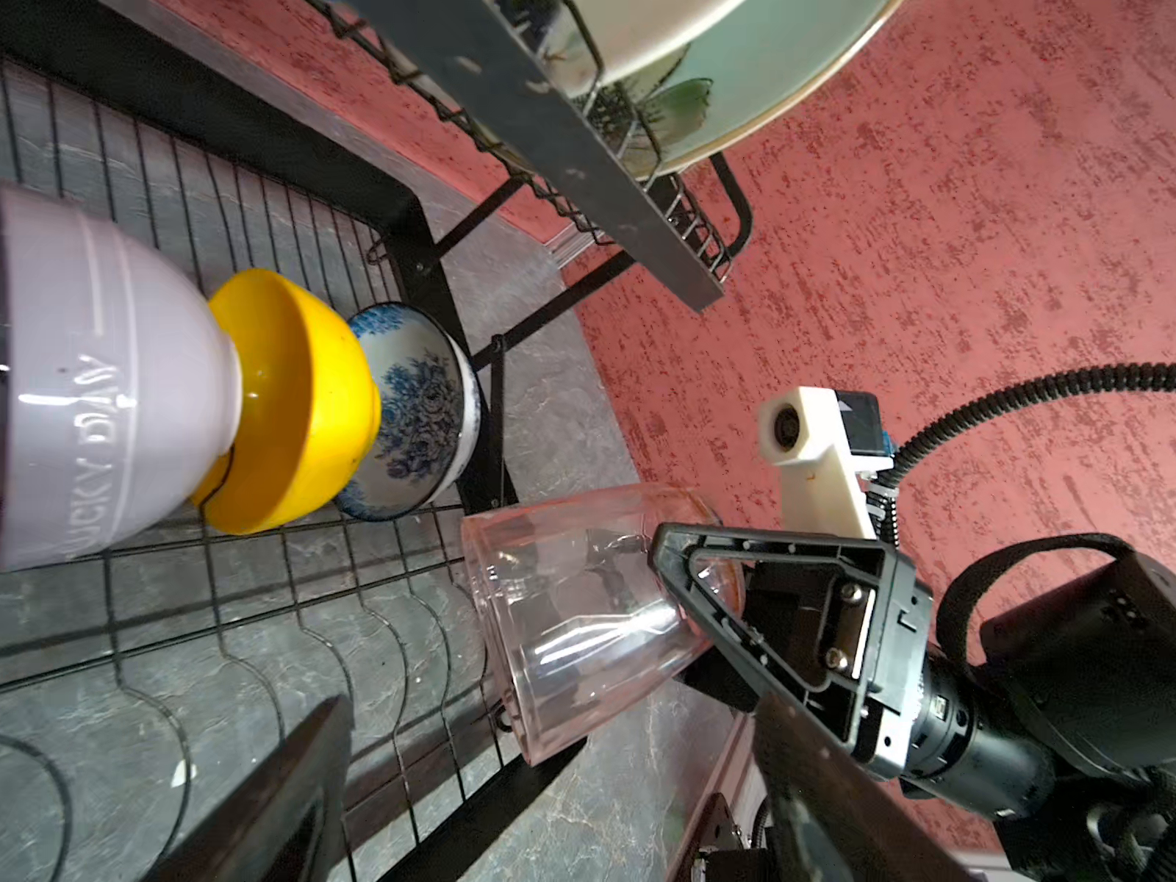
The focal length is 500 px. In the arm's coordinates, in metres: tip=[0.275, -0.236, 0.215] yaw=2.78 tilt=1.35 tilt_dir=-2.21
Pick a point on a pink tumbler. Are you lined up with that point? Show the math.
Pink tumbler: pixel (579, 611)
Going straight down, the gripper lands at: (129, 836)
Error right in the image ≈ 0.045 m
Error up in the image ≈ 0.045 m
Image right, in the arm's axes = (cos(yaw), sin(yaw)) = (cos(2.78), sin(2.78)) = (-0.935, 0.354)
Image up, in the arm's axes = (-sin(yaw), cos(yaw)) = (-0.354, -0.935)
Move = error right · image right + error up · image up = 0.045 · (-0.935, 0.354) + 0.045 · (-0.354, -0.935) = (-0.058, -0.026) m
Target = tip + move = (0.275, -0.236) + (-0.058, -0.026) = (0.217, -0.262) m
Length of the move = √((-0.058)² + (-0.026)²) = 0.064 m
Lined up (within 0.02 m)? 0.064 ≥ 0.02, so no
